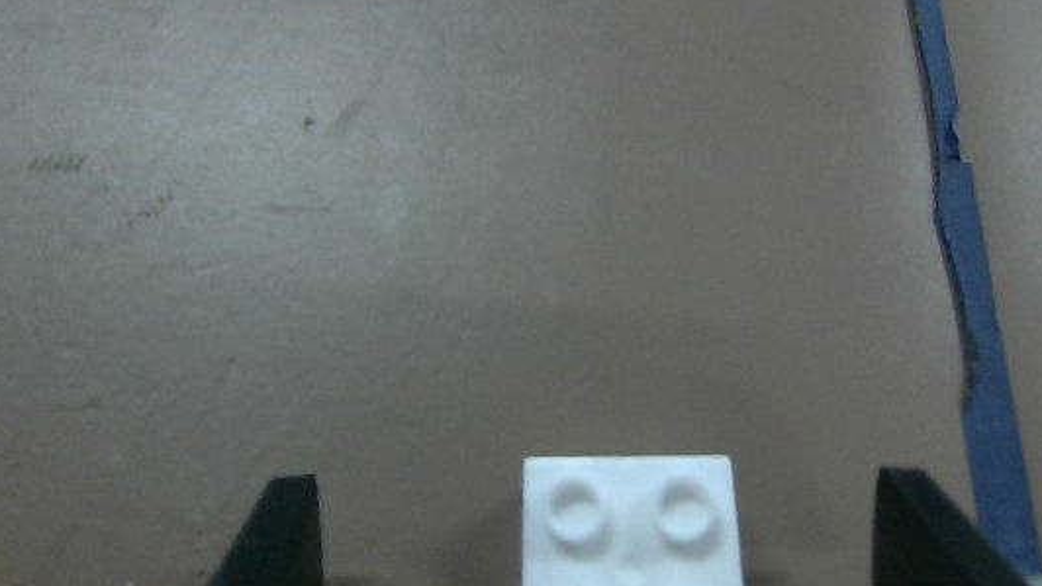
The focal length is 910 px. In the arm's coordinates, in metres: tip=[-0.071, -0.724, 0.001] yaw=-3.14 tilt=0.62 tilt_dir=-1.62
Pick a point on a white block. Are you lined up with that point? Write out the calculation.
White block: pixel (627, 537)
Spot straight below the gripper: (594, 501)
Gap right in the image ≈ 0.002 m
Gap up in the image ≈ -0.009 m
Image right, in the arm's axes = (cos(yaw), sin(yaw)) = (cos(-3.14), sin(-3.14)) = (-1.000, -0.002)
Image up, in the arm's axes = (-sin(yaw), cos(yaw)) = (0.002, -1.000)
Move = gap right × image right + gap up × image up = 0.002 × (-1.000, -0.002) + (-0.009) × (0.002, -1.000) = (-0.002, 0.009) m
Goal = tip + move = (-0.071, -0.724) + (-0.002, 0.009) = (-0.073, -0.715) m
Length of the move = √((-0.002)² + 0.009²) = 0.009 m
Lined up (within 0.02 m)? 0.009 < 0.02, so yes
